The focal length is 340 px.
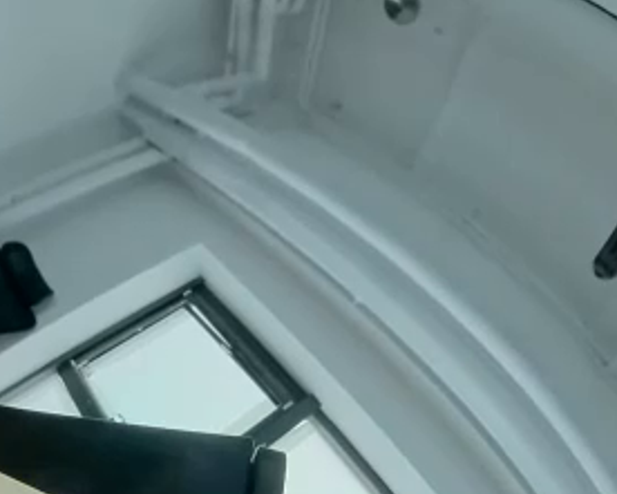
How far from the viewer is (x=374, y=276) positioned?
1.399m

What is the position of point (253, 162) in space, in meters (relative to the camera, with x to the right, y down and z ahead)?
(-0.249, -0.419, 1.705)

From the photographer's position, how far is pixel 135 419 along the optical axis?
4.273 ft

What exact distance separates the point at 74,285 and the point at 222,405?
3.178 feet

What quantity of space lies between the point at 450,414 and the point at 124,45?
263.3 cm

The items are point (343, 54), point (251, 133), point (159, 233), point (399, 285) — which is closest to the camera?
point (399, 285)

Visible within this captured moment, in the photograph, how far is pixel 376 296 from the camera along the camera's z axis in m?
1.383

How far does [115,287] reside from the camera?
1.438 m

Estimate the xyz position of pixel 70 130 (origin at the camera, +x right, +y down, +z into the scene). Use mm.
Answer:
(-1412, -845, 1841)

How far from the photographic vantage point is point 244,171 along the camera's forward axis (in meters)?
1.734

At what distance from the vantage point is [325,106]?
2744 millimetres

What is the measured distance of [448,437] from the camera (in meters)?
1.338

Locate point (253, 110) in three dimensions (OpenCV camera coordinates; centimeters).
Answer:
(-37.2, -106.9, 270.0)

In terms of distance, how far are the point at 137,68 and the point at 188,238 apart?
1.265m

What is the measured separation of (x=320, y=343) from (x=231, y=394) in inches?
20.18

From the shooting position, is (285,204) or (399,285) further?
(285,204)

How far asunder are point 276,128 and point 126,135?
3.470ft

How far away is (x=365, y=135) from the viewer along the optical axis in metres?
2.634

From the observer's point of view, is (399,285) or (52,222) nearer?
(399,285)

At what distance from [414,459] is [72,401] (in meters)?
1.580

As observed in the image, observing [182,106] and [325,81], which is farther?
[325,81]

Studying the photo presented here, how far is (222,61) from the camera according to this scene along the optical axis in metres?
2.579

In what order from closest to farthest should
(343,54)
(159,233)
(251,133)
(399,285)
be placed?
1. (399,285)
2. (251,133)
3. (159,233)
4. (343,54)
